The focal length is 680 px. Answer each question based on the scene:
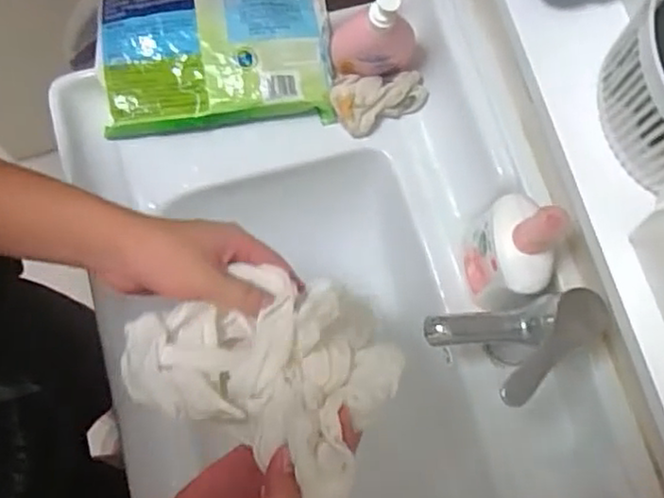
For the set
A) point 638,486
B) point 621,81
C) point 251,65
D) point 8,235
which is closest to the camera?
point 621,81

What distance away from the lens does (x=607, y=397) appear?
26.73 inches

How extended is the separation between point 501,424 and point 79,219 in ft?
1.563

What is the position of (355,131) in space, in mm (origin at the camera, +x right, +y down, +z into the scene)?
(26, -133, 762)

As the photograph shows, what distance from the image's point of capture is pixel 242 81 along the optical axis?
72.6cm

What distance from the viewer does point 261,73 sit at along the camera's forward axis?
0.725 metres

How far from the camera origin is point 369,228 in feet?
2.663

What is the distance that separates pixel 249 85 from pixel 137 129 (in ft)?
0.430

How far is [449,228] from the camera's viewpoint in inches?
30.04

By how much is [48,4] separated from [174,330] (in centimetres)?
55.2

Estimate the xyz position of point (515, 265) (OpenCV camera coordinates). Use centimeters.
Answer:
(16.9, 1.4, 63.1)

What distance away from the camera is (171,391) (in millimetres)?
475

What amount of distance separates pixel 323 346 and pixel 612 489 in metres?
0.355

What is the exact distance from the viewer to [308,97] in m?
0.737

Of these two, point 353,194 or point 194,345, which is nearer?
point 194,345

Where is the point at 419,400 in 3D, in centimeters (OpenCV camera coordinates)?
(9.6, 16.4, 75.8)

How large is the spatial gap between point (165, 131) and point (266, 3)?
0.585 ft

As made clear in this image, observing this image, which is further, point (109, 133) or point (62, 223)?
point (109, 133)

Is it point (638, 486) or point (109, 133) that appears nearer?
point (638, 486)

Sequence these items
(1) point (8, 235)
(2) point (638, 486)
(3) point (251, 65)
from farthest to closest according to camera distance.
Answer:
(3) point (251, 65) → (2) point (638, 486) → (1) point (8, 235)

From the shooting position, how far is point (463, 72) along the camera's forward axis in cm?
75.4

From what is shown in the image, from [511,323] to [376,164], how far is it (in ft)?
0.807

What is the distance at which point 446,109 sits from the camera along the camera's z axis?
770 mm
